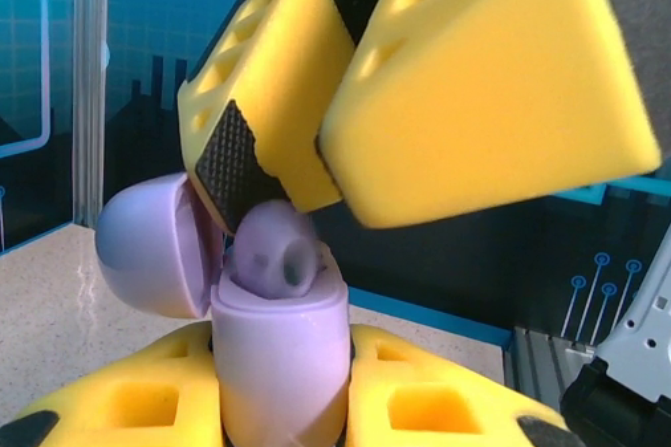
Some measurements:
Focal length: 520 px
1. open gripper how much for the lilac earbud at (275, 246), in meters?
about 0.013 m
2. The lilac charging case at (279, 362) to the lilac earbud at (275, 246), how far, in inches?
about 0.6 in
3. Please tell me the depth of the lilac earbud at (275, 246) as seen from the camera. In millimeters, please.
about 71 mm
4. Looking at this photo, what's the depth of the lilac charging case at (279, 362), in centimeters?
about 6.6 cm
